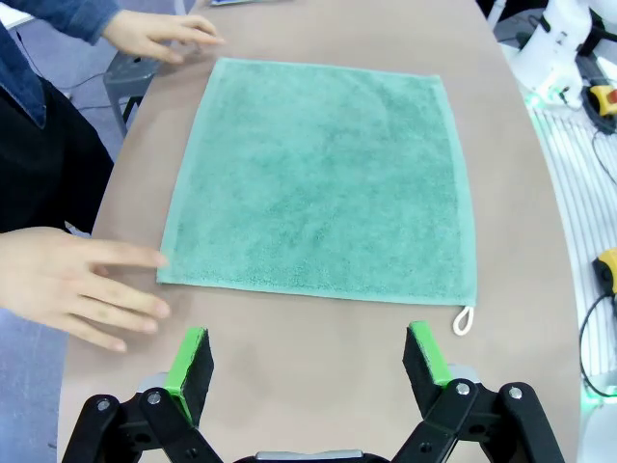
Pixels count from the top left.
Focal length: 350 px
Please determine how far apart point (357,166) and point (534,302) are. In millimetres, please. 266
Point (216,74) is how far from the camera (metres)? 0.460
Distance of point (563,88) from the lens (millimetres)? 625
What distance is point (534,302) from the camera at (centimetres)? 34.3
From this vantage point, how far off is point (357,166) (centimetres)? 40.1
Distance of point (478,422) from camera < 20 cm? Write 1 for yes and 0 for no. 1
